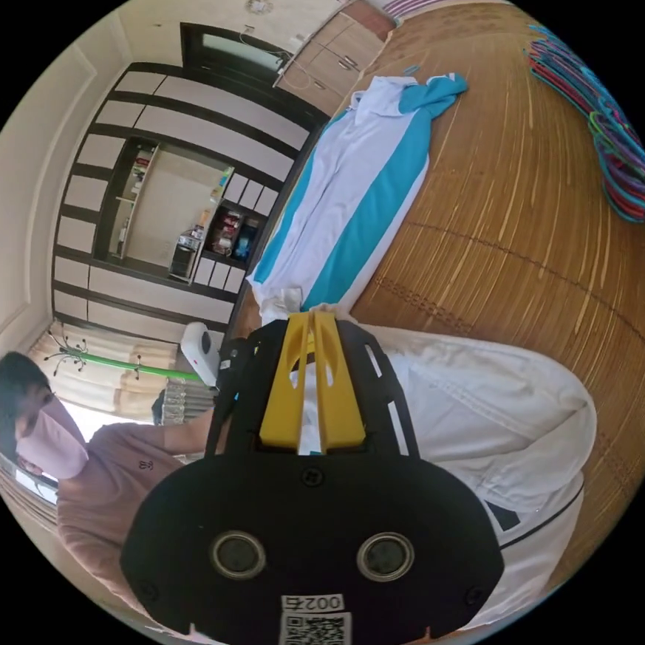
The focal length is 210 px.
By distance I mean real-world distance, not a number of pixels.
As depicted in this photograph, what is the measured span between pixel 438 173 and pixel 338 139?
1.554 ft

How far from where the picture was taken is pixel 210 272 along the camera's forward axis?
2.899 meters

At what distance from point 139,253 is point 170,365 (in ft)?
6.312

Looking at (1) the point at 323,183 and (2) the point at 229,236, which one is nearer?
(1) the point at 323,183

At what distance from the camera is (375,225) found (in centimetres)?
35.6

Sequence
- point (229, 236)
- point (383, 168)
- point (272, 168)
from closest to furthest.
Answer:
point (383, 168)
point (272, 168)
point (229, 236)

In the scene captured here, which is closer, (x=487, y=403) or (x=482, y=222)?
(x=487, y=403)

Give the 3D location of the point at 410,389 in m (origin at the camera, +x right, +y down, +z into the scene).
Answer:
(0.112, 0.085, 0.242)

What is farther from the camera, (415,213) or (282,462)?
(415,213)

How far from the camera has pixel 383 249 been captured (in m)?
0.330

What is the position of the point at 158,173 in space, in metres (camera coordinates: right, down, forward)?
(-2.521, -2.299, 2.047)

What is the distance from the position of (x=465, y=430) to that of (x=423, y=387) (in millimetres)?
73

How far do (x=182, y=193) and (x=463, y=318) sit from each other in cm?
378.1

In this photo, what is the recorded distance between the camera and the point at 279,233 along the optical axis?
73.5cm

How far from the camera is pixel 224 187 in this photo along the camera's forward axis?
2374mm

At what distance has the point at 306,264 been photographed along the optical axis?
526 mm

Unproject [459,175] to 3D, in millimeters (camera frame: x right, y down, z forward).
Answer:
(213, -221, 227)

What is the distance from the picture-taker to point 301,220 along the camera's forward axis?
24.17 inches

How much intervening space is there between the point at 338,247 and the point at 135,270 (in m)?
3.516

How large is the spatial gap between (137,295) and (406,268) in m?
3.703

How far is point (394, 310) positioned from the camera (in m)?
0.296

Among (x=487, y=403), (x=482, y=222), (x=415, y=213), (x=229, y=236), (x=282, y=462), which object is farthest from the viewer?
(x=229, y=236)

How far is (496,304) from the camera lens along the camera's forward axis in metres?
0.184
